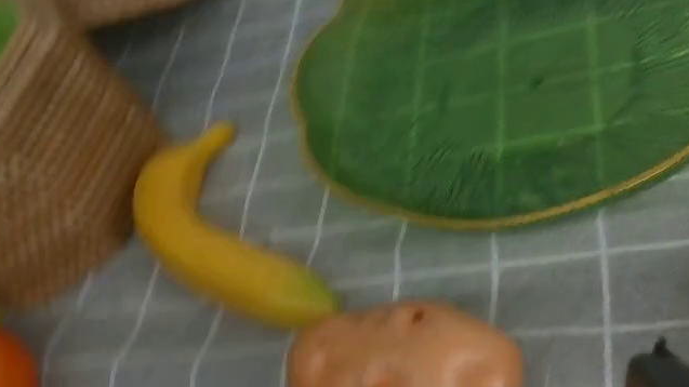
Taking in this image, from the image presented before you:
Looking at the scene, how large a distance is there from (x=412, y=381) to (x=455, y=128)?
187 mm

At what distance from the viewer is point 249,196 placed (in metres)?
0.55

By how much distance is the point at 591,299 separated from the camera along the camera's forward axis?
0.42 meters

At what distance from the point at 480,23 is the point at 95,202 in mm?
241

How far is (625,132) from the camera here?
1.525 ft

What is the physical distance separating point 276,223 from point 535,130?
0.14 metres

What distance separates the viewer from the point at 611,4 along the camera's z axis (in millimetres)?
524

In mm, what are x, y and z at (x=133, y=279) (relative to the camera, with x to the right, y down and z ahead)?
(-117, 48, 542)

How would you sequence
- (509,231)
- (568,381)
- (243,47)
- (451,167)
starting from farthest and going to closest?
1. (243,47)
2. (451,167)
3. (509,231)
4. (568,381)

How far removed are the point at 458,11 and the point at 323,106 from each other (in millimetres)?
106

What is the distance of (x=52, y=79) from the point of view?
52.1 centimetres

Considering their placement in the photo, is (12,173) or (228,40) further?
(228,40)

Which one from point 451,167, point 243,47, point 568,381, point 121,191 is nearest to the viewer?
point 568,381

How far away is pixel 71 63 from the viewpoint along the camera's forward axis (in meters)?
0.54

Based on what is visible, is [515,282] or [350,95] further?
[350,95]

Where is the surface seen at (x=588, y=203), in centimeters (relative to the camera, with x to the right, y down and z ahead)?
(9.9, 0.4, 40.3)

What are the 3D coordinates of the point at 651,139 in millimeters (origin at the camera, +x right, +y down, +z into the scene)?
(140, -25, 453)

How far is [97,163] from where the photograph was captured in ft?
1.80

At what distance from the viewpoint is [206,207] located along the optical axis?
0.56 metres

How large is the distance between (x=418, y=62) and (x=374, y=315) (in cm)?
21.8

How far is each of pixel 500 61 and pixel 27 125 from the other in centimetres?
25.3

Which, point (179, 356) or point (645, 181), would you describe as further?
point (179, 356)

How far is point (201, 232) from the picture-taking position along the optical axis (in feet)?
1.63
